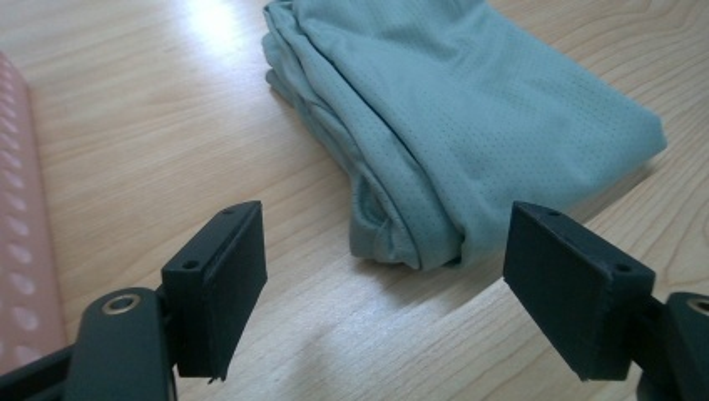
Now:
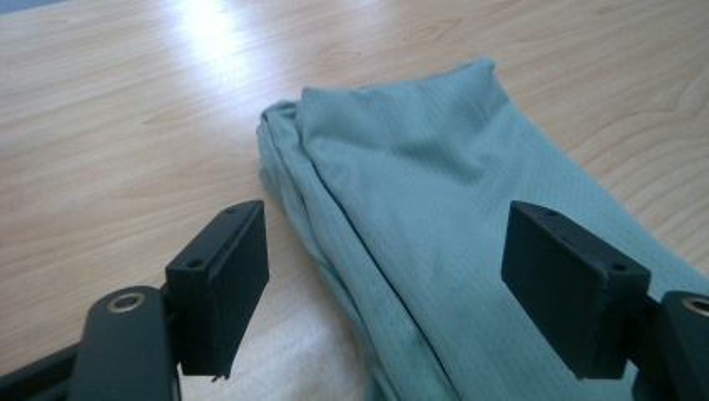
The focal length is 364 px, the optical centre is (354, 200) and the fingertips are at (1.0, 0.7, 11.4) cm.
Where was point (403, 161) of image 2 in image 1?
[386, 42]
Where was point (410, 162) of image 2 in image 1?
[392, 44]
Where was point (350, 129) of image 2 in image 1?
[339, 15]
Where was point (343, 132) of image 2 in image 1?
[333, 17]
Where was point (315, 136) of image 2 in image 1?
[308, 16]
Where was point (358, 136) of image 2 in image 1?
[346, 21]
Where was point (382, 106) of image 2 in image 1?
[367, 1]
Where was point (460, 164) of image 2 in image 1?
[437, 44]
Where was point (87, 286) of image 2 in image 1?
[125, 165]
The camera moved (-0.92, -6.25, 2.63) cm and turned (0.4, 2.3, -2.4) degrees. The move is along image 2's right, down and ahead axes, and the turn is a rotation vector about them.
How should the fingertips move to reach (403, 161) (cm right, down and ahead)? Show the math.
Match in image 1: (386, 42)
Lens distortion: small
Without the rotation = (386, 42) rotated by (-0.4, -2.3, 2.4) degrees = (378, 47)
Parallax in y = 47 - 161 = -114 px
Pixels from centre = 47 - 200 = -153 px
Depth = (focal length * move down - pixels from centre * move ahead) / parallax = (364 * (-6.25) - (-153) * 2.63) / (-114) = (-2275 - (-402.39)) / (-114) = -1872.61 / (-114) = 16.4 cm
Right of the camera = (x - centre x) * depth / focal length = (403 - 354) * 16.4 / 364 = 2.2 cm
Down from the camera = (y - centre y) * depth / focal length = (161 - 200) * 16.4 / 364 = -1.8 cm
Offset = (right, down, depth) - fingertips = (2.2, -1.8, 16.4) - (1.0, 0.7, 11.4) = (1.2, -2.5, 5.0) cm
Is that point where the fingertips would close? no
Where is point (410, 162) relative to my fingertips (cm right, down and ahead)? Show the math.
Match in image 1: (392, 44)
Lens distortion: small
Without the rotation = (392, 44) rotated by (-0.4, -2.3, 2.4) degrees = (384, 49)
Parallax in y = 49 - 162 = -113 px
Pixels from centre = 49 - 200 = -151 px
Depth = (focal length * move down - pixels from centre * move ahead) / parallax = (364 * (-6.25) - (-151) * 2.63) / (-113) = (-2275 - (-397.13)) / (-113) = -1877.87 / (-113) = 16.6 cm
Right of the camera = (x - centre x) * depth / focal length = (410 - 354) * 16.6 / 364 = 2.6 cm
Down from the camera = (y - centre y) * depth / focal length = (162 - 200) * 16.6 / 364 = -1.7 cm
Offset = (right, down, depth) - fingertips = (2.6, -1.7, 16.6) - (1.0, 0.7, 11.4) = (1.6, -2.4, 5.2) cm
Is that point where the fingertips would close? no
